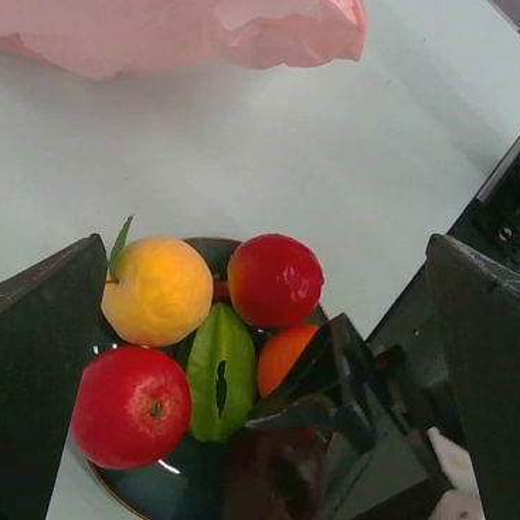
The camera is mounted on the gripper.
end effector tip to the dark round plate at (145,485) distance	30.9 centimetres
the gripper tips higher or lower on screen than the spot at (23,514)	higher
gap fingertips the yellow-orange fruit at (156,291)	24.3 centimetres
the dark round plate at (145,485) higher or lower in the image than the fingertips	lower
